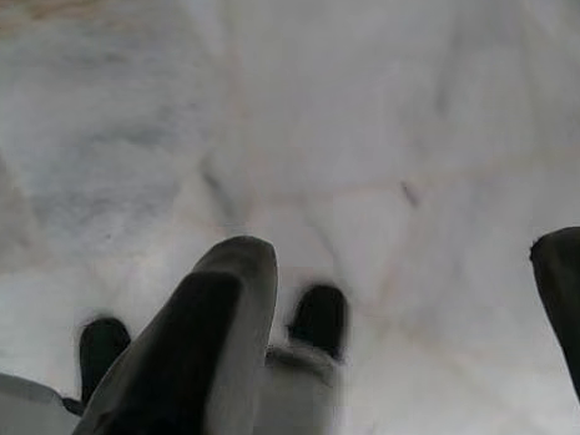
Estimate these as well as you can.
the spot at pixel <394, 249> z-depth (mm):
649
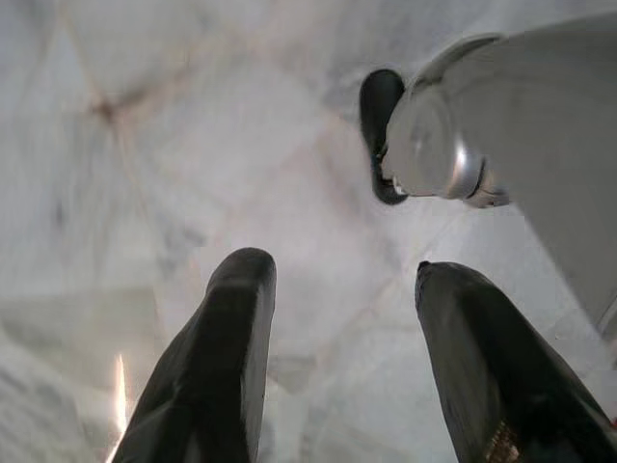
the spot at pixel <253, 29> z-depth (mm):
562
